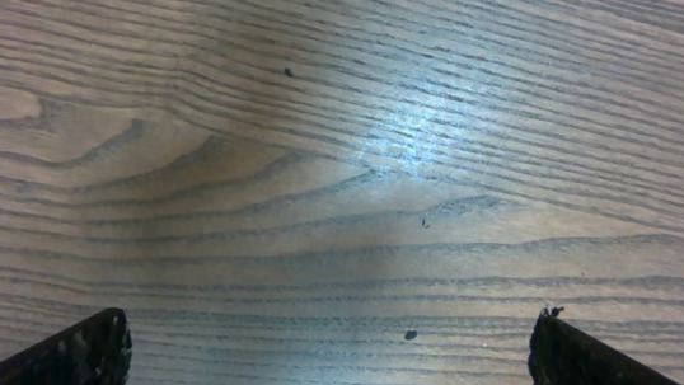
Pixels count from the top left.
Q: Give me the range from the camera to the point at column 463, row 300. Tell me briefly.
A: The point at column 463, row 300 lies at roughly 0.180 m from the camera.
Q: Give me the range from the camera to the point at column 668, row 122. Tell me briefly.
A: The point at column 668, row 122 lies at roughly 0.174 m from the camera.
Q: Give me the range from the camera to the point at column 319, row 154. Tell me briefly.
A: The point at column 319, row 154 lies at roughly 0.168 m from the camera.
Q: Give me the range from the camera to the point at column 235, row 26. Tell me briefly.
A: The point at column 235, row 26 lies at roughly 0.159 m from the camera.
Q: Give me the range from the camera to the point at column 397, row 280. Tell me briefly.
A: The point at column 397, row 280 lies at roughly 0.177 m from the camera.
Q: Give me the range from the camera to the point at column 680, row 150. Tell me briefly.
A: The point at column 680, row 150 lies at roughly 0.176 m from the camera.
